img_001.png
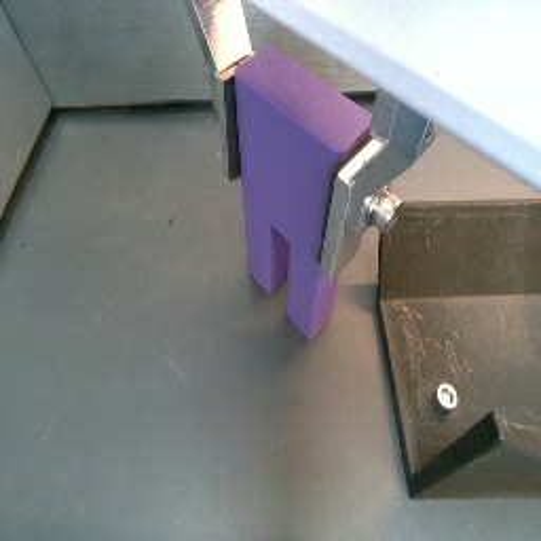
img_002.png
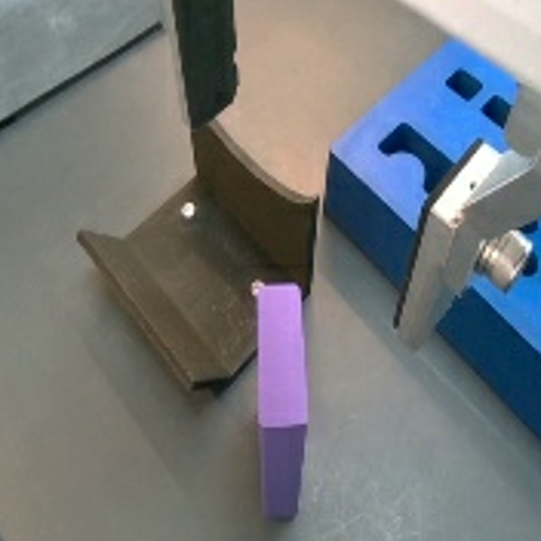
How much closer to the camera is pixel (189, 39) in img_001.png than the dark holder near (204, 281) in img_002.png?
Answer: 7.1 centimeters
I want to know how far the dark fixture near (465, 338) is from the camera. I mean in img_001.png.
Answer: ~17.6 centimeters
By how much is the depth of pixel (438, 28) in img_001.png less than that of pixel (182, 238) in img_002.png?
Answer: 29.4 centimeters
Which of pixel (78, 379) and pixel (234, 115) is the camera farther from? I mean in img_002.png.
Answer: pixel (234, 115)
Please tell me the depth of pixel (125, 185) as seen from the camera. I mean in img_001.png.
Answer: ~24.7 centimeters
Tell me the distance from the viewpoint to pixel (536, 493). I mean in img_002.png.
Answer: ~27.8 centimeters
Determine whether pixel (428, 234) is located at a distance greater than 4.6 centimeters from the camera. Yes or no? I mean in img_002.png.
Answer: yes
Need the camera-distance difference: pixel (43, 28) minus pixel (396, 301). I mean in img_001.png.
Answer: ~8.4 centimeters
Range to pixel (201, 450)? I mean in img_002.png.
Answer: ~29.2 centimeters
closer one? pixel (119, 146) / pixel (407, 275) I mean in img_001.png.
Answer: pixel (407, 275)
